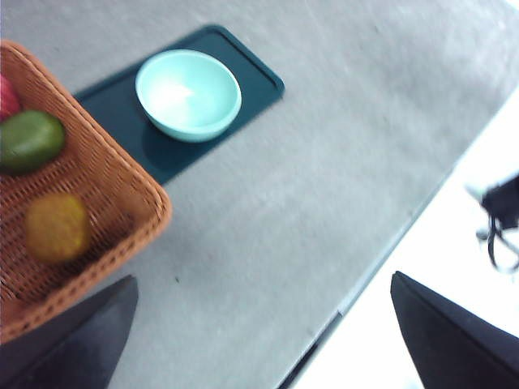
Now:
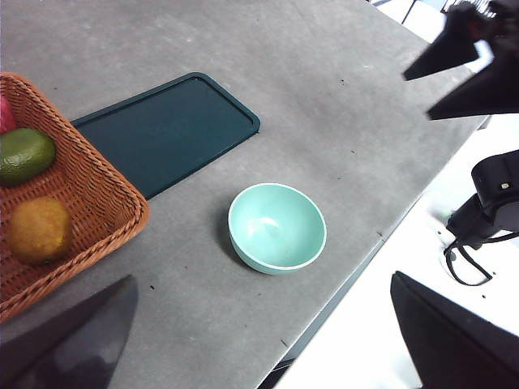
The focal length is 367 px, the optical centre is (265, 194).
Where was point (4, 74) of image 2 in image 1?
[0, 43]
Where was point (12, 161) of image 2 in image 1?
[19, 151]
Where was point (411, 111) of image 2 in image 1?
[450, 66]
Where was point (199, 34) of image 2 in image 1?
out of view
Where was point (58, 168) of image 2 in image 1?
[70, 151]
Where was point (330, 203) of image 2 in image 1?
[359, 181]
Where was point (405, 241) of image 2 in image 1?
[436, 222]
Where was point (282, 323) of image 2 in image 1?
[309, 315]
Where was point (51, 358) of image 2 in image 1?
on the gripper
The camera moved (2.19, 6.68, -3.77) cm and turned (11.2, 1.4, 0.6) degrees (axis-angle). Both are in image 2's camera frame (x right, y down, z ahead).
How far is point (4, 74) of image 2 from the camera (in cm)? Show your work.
Same point in image 1: (0, 43)
Lens distortion: small
With the camera's turn undone = (0, 43) rotated by (-11.2, -1.4, -0.6) degrees = (1, 122)
Disparity in y = 122 - 74 = 48 px
Pixels from centre = 122 - 194 = -72 px
Depth = (focal length * move down - pixels from centre * move ahead) / disparity = (367 * 6.68 - (-72) * (-3.77)) / 48 = (2451.56 - 271.44) / 48 = 2180.12 / 48 = 45.4 cm
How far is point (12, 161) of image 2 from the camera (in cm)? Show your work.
Same point in image 1: (19, 151)
Lens distortion: small
With the camera's turn undone = (19, 151) rotated by (-11.2, -1.4, -0.6) degrees = (6, 226)
Disparity in y = 226 - 161 = 65 px
Pixels from centre = 226 - 194 = 32 px
Depth = (focal length * move down - pixels from centre * move ahead) / disparity = (367 * 6.68 - 32 * (-3.77)) / 65 = (2451.56 - (-120.64)) / 65 = 2572.2 / 65 = 39.6 cm
